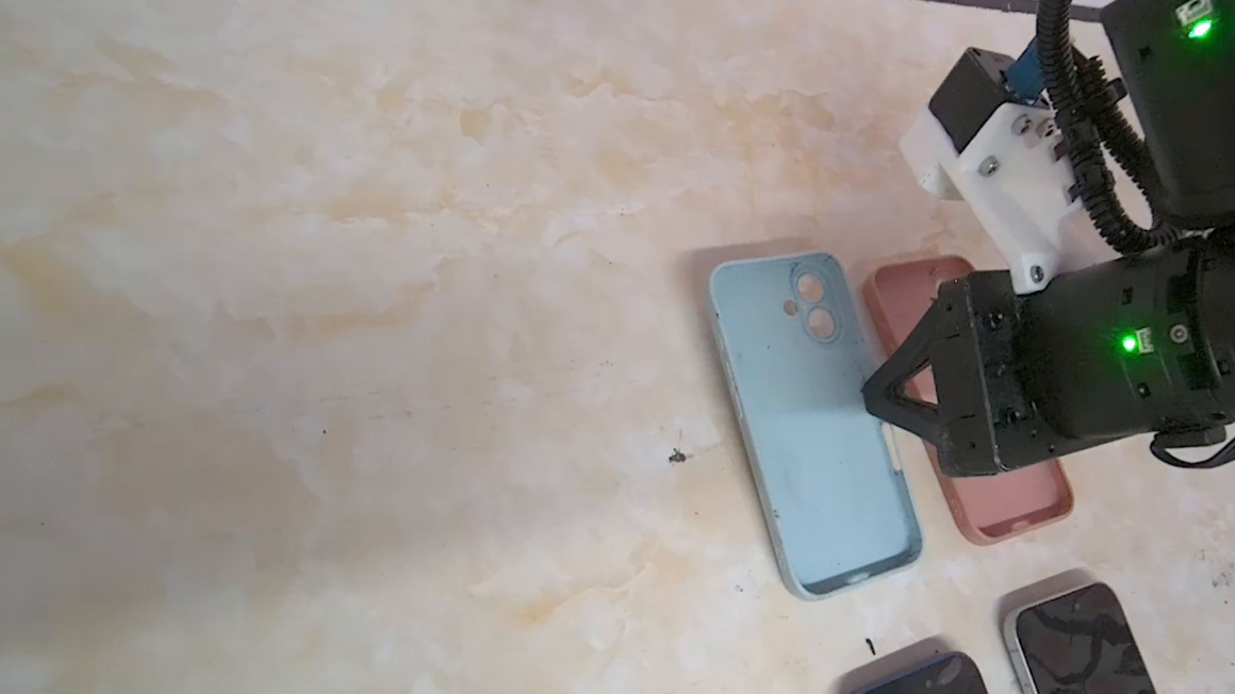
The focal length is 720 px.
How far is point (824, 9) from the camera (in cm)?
47.8
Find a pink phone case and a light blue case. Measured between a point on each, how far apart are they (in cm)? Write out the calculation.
Pink phone case: pixel (995, 505), depth ≈ 36.7 cm
Light blue case: pixel (790, 336), depth ≈ 36.1 cm
Gap in the image plane ≈ 13.3 cm
Depth gap = 36.7 - 36.1 = 0.6 cm
Distance = √(gap in the image plane² + depth gap²) = √(13.3² + 0.6²) = 13.3 cm
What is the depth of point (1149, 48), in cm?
18.5
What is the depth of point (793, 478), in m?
0.331
